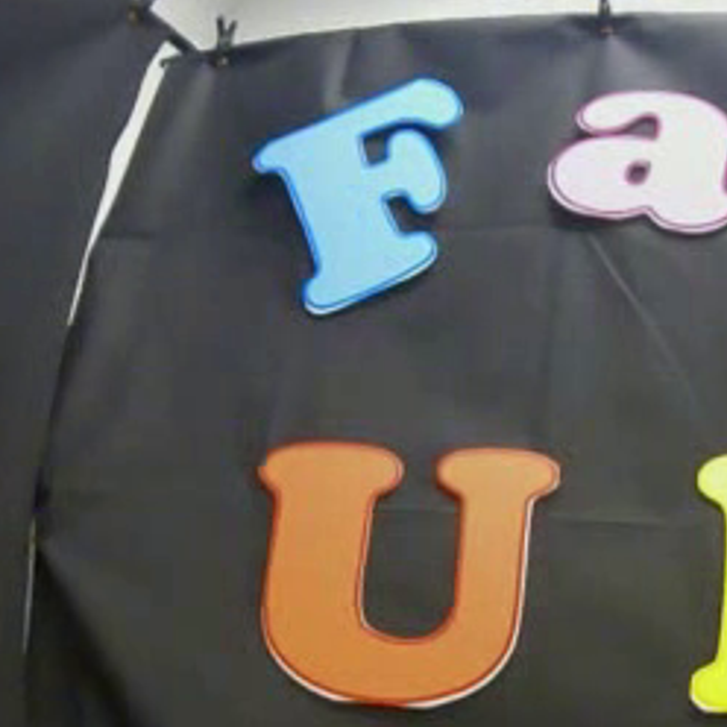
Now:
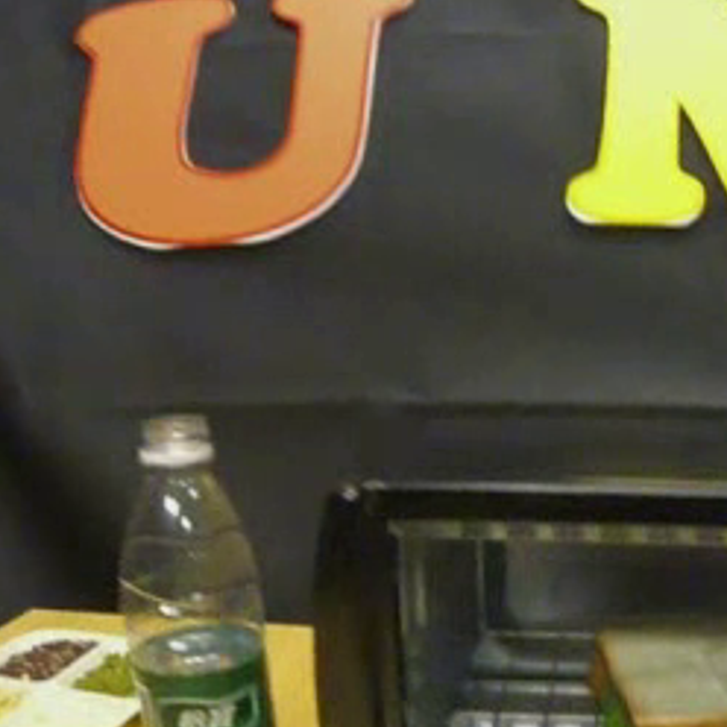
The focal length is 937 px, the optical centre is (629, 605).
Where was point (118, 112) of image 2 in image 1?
[301, 560]
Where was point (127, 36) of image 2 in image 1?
[307, 480]
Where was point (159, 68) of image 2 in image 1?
[337, 522]
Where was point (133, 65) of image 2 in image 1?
[313, 513]
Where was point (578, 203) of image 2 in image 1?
[701, 694]
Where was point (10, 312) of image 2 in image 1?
[195, 721]
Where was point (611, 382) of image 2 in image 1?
out of view
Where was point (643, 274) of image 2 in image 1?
out of view
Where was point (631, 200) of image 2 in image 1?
out of view
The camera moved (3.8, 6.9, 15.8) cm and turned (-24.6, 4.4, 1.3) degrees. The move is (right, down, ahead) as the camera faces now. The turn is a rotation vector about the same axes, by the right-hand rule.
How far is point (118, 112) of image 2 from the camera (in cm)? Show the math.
In image 1: (301, 560)
Lens distortion: too large to triangulate
Depth ≈ 61.7 cm
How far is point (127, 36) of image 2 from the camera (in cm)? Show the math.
In image 1: (307, 480)
Lens distortion: too large to triangulate
Depth ≈ 59.4 cm
